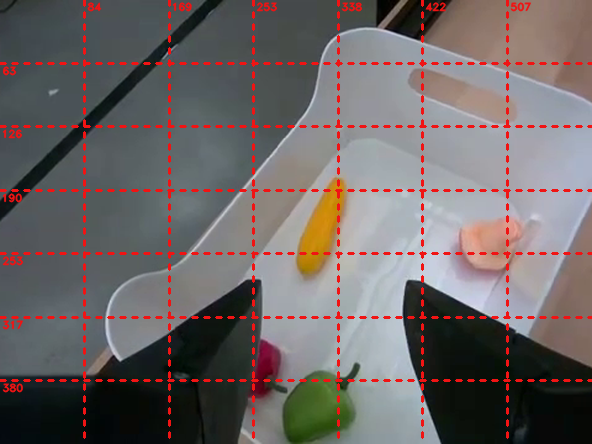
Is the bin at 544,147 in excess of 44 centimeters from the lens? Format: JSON {"value": false}
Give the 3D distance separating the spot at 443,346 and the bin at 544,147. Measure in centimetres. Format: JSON {"value_cm": 15.7}
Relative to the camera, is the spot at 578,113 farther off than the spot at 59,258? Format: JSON {"value": false}
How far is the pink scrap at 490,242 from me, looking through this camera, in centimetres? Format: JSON {"value_cm": 20.6}
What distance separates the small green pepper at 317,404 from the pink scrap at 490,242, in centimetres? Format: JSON {"value_cm": 11.9}
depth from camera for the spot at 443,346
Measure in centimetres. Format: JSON {"value_cm": 8.1}
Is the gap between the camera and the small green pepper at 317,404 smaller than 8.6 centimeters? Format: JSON {"value": false}
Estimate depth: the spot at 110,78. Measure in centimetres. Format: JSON {"value_cm": 155.6}
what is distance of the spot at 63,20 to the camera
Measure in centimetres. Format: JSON {"value_cm": 177.9}
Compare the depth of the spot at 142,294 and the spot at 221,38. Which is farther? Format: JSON {"value": "spot at 221,38"}
